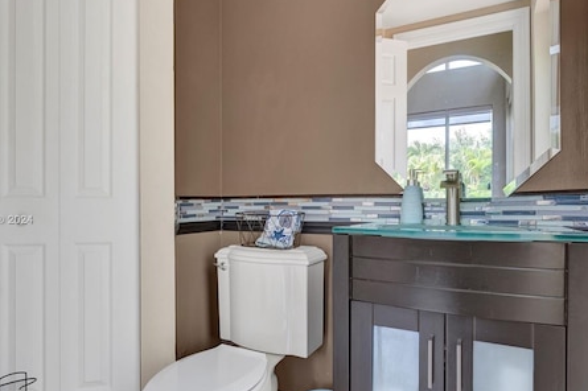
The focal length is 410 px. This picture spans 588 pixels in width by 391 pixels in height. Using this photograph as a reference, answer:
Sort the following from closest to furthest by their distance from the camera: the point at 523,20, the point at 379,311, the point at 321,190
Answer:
the point at 379,311 < the point at 523,20 < the point at 321,190

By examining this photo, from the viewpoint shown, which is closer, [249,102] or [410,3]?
[410,3]

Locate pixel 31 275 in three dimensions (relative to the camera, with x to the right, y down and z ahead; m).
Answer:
(-1.10, 0.34, 1.69)

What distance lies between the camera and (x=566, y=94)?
4.70 feet

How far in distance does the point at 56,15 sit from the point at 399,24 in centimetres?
142

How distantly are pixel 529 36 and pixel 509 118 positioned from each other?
0.28 metres

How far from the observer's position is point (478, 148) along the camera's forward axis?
5.10 ft

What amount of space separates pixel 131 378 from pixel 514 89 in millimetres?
1927

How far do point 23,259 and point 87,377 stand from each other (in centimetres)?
57

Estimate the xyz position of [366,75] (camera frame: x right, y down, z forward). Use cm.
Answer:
(31, -51, 181)

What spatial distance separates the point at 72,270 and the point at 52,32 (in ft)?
3.28

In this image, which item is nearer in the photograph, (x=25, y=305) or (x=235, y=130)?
(x=25, y=305)

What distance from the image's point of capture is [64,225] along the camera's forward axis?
1725 millimetres

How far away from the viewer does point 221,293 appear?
1.79m

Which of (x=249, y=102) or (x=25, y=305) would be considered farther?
(x=249, y=102)

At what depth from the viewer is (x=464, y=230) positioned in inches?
46.0

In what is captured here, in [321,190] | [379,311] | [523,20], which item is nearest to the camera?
[379,311]

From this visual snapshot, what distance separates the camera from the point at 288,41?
1985mm

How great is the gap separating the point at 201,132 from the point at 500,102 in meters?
1.32

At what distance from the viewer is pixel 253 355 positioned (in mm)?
1556

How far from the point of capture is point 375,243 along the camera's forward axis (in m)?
1.22

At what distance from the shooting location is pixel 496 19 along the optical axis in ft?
5.11

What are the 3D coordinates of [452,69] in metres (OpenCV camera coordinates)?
(0.60, -0.48, 1.62)
